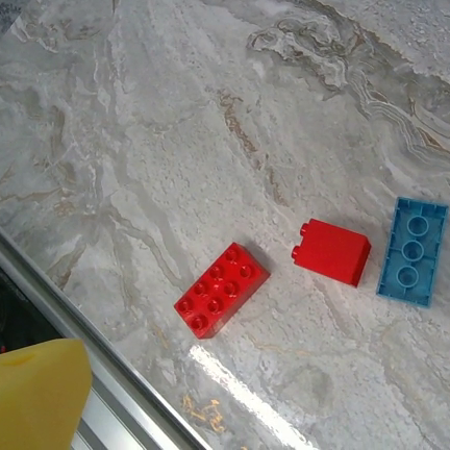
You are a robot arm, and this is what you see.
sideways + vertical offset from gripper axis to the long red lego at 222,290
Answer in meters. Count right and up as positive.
-0.042, -0.101
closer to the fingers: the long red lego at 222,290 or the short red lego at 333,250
short red lego
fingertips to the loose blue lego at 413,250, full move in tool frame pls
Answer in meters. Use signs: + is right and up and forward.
0.079, -0.063, 0.144
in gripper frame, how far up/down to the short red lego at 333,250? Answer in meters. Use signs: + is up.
-0.064
